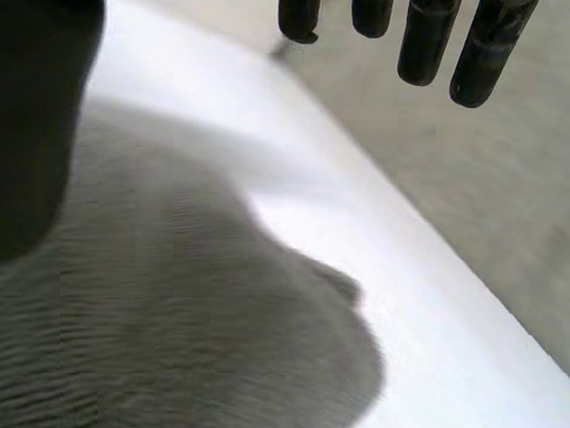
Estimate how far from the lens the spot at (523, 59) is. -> 62 centimeters
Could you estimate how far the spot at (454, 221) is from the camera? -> 67 centimeters
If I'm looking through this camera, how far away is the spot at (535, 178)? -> 61 centimeters
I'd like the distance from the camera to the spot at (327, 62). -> 83 centimeters
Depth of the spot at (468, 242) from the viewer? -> 66 centimeters
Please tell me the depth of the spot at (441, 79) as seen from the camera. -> 69 centimeters
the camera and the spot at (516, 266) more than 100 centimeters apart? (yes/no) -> no
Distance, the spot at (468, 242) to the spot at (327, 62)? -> 40 centimeters
